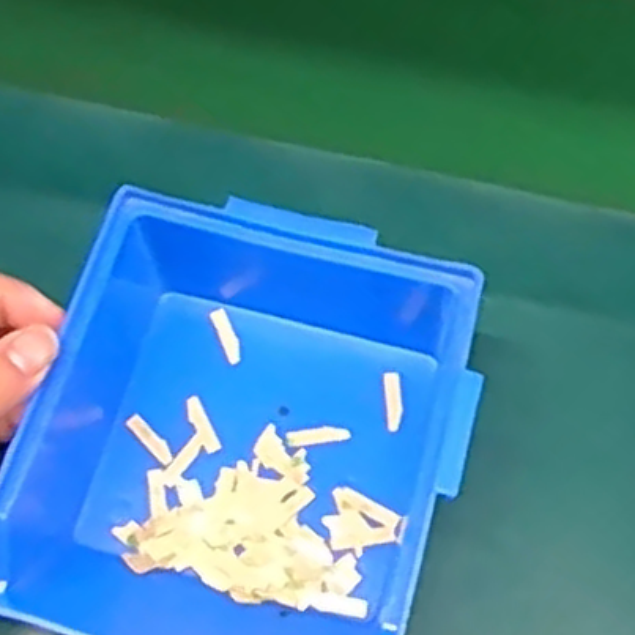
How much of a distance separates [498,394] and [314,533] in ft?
0.27

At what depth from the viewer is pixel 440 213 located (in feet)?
1.35

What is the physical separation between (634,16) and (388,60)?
115mm

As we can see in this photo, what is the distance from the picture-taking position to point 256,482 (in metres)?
0.36

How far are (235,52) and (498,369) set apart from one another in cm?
18.5

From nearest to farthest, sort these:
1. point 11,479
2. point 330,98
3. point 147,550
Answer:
point 11,479 < point 147,550 < point 330,98

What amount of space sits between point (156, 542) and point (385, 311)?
11.6 cm

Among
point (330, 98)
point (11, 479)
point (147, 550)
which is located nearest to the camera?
point (11, 479)

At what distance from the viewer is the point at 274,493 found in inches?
14.15

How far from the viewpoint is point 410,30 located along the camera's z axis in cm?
46.2

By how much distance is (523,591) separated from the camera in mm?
350

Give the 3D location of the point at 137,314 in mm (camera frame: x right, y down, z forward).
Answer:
(-66, -1, 389)

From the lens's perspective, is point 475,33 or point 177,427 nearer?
point 177,427

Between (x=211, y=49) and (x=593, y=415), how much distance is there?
0.738 ft

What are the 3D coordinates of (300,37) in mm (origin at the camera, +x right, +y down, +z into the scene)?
(-8, -123, 464)

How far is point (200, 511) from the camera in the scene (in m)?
0.36

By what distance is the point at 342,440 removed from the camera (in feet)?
1.20

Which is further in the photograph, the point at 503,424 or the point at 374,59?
the point at 374,59

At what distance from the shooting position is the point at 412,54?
45.5 centimetres

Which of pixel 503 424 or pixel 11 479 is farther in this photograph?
pixel 503 424

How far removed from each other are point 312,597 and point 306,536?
0.02 meters

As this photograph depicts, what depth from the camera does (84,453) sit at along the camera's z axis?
0.37 m

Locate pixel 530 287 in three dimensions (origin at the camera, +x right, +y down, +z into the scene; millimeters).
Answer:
(80, -11, 395)
